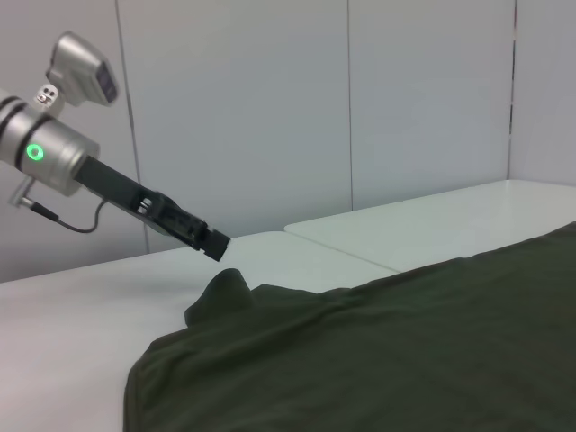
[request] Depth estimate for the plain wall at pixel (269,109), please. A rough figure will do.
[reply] 0.91 metres.
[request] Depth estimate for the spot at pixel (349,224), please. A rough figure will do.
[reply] 0.90 metres.
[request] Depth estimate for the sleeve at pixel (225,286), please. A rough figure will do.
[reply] 0.56 metres.
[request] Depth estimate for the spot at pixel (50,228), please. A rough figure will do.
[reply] 0.79 metres.
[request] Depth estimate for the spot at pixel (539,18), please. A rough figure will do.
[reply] 1.10 metres.
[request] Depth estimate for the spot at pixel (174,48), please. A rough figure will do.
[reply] 0.81 metres.
